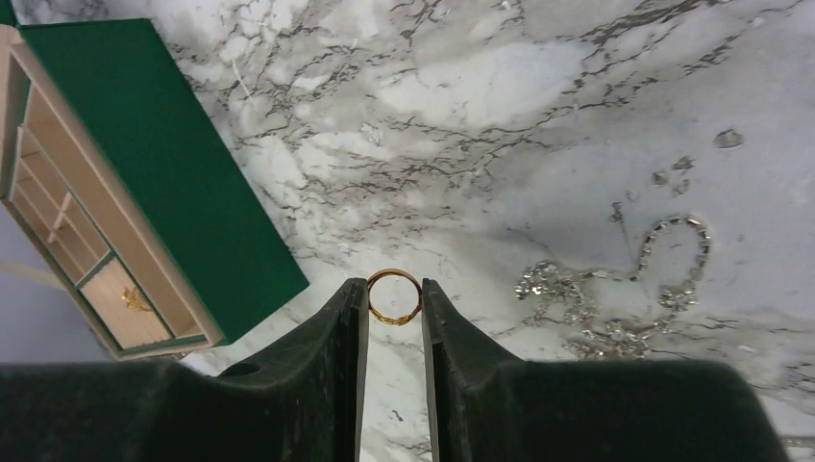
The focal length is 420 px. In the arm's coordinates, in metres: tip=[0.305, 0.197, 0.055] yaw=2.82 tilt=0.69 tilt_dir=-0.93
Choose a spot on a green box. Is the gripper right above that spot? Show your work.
Green box: at (163, 164)
Going straight down, the gripper lands at: (450, 240)
Offset right in the picture ~ -0.144 m
Offset up in the picture ~ 0.020 m
Picture right, in the arm's axes = (cos(yaw), sin(yaw)) = (cos(2.82), sin(2.82)) = (-0.949, 0.316)
Picture up, in the arm's axes = (-sin(yaw), cos(yaw)) = (-0.316, -0.949)
Move = offset right * picture right + offset up * picture up = -0.144 * (-0.949, 0.316) + 0.020 * (-0.316, -0.949) = (0.130, -0.064) m
Goal = tip + move = (0.305, 0.197) + (0.130, -0.064) = (0.435, 0.133) m
Distance to move = sqrt(0.130**2 + (-0.064)**2) = 0.145 m
Lined up (within 0.02 m)? 0.145 >= 0.02, so no
